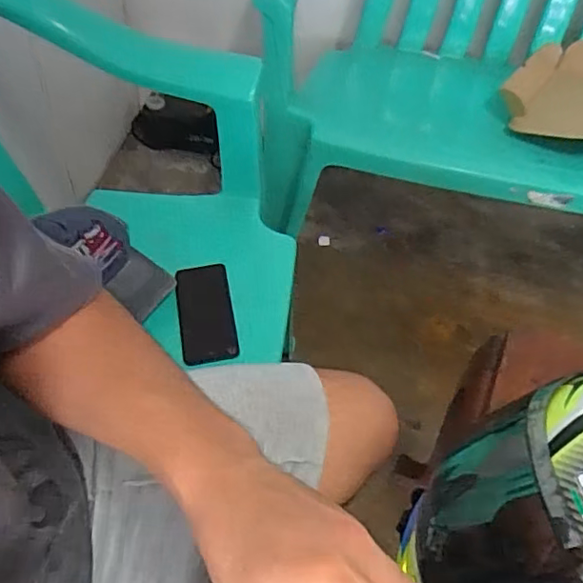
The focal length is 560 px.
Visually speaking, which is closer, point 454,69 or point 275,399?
point 275,399

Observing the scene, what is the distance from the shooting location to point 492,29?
59.36 inches

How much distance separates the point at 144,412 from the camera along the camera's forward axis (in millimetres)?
336

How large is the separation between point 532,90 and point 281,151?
0.549 meters

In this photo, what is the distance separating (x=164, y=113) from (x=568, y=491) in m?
1.364

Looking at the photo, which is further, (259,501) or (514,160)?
(514,160)

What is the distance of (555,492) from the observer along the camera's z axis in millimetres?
360

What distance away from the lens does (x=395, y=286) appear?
139.3 cm

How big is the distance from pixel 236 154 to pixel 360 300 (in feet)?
1.944

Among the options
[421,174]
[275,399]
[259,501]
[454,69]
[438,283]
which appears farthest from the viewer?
[438,283]

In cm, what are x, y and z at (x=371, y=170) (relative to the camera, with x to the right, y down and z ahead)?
(14.9, -22.3, 104.4)

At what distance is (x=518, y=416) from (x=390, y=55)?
1.068 m

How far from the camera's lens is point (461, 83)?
4.161 feet

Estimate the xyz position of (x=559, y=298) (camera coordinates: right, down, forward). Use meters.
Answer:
(0.640, 0.017, 1.350)

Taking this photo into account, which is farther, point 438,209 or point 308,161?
point 438,209

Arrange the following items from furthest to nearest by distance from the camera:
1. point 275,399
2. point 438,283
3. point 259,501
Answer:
1. point 438,283
2. point 275,399
3. point 259,501

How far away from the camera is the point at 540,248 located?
150.6 cm

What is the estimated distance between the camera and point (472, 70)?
1.269m

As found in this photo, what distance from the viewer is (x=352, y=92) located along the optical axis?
4.312 ft

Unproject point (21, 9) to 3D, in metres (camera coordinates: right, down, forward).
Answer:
(-0.343, -0.359, 0.710)

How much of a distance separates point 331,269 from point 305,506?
111.6cm

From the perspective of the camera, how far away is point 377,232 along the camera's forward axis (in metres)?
1.473

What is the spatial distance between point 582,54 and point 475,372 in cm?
85.3
